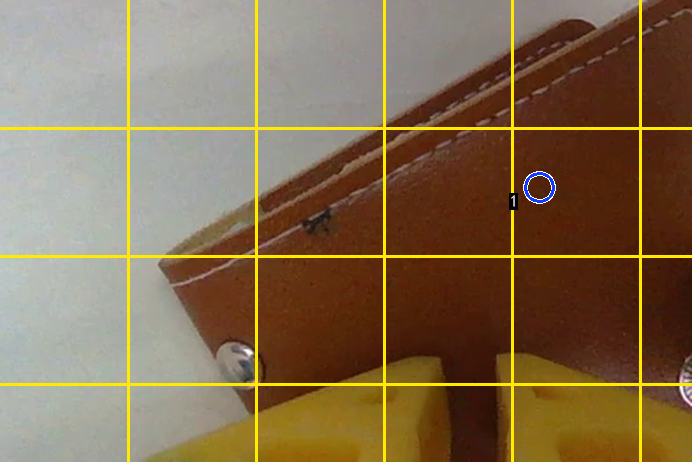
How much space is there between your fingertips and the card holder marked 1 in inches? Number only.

1.2

